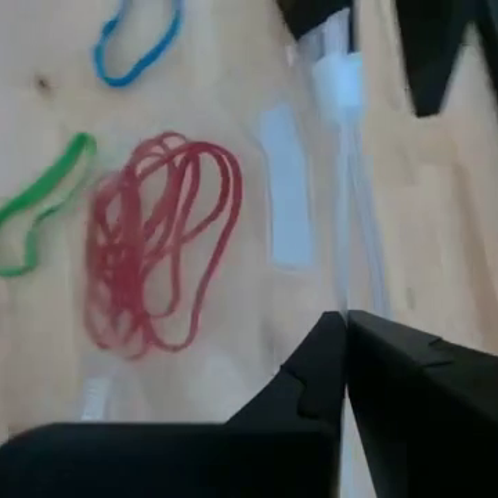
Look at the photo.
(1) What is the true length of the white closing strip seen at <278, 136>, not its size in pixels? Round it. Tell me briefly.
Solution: Around 0.10 meters, longest side.
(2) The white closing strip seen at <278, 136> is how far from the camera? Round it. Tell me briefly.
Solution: It's about 0.27 meters away.
